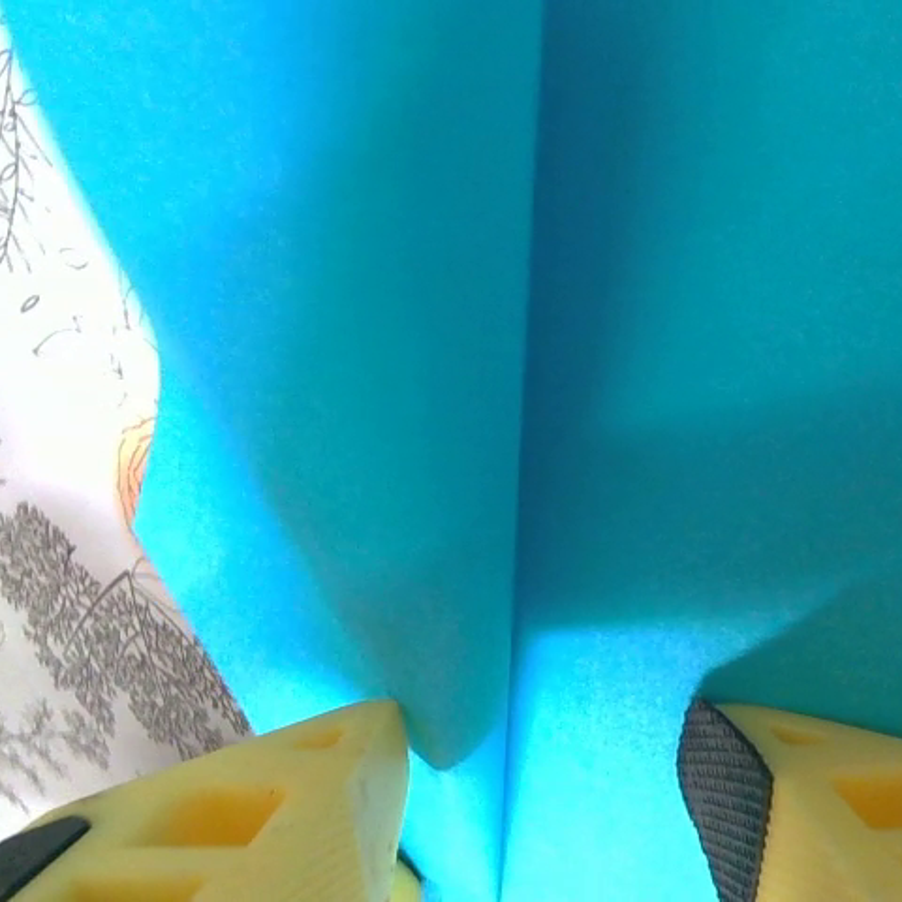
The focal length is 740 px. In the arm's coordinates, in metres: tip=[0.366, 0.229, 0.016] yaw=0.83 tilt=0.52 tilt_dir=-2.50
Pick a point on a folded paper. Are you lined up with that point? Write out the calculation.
Folded paper: pixel (793, 282)
Going straight down, the gripper lands at: (563, 730)
Offset right in the image: about 0.023 m
Offset up in the image: about 0.058 m
Image right, in the arm's axes = (cos(yaw), sin(yaw)) = (cos(0.83), sin(0.83)) = (0.675, 0.738)
Image up, in the arm's axes = (-sin(yaw), cos(yaw)) = (-0.738, 0.675)
Move = offset right * image right + offset up * image up = 0.023 * (0.675, 0.738) + 0.058 * (-0.738, 0.675) = (-0.027, 0.056) m
New position = tip + move = (0.366, 0.229) + (-0.027, 0.056) = (0.339, 0.285) m
Length of the move = sqrt((-0.027)^2 + 0.056^2) = 0.062 m
Lined up (within 0.02 m)? 0.062 >= 0.02, so no
